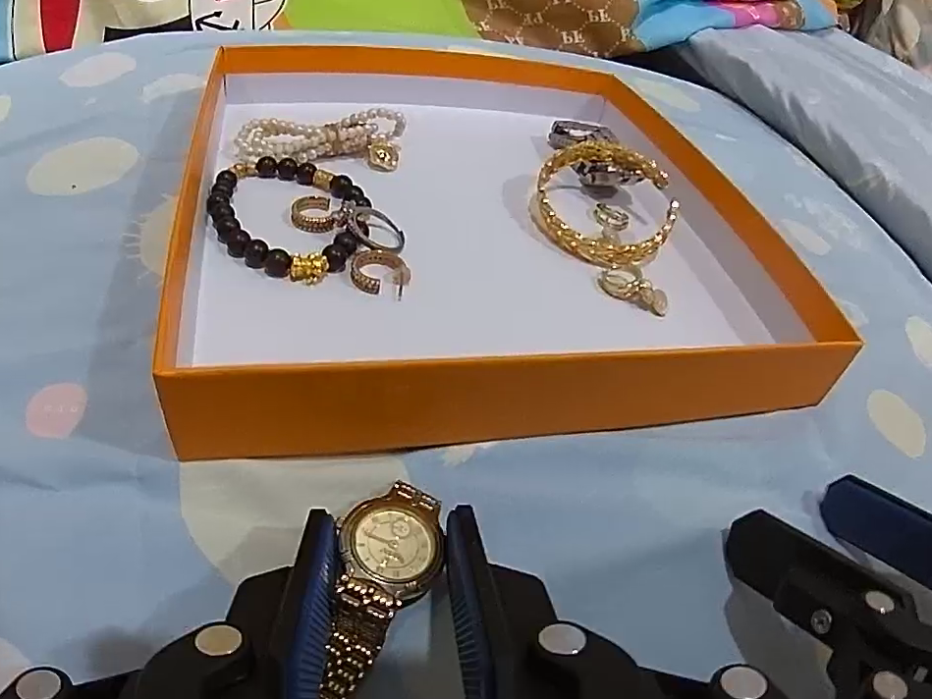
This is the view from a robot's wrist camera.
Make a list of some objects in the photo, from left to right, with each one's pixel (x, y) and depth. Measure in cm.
- black bead bracelet: [306, 268]; 18.4 cm
- silver ring: [358, 220]; 20.2 cm
- pearl bracelet: [374, 133]; 24.0 cm
- orange box: [499, 333]; 18.2 cm
- silver ring: [563, 134]; 26.7 cm
- silver ring: [593, 175]; 24.1 cm
- gold bracelet: [604, 250]; 20.7 cm
- gold earring: [629, 284]; 20.2 cm

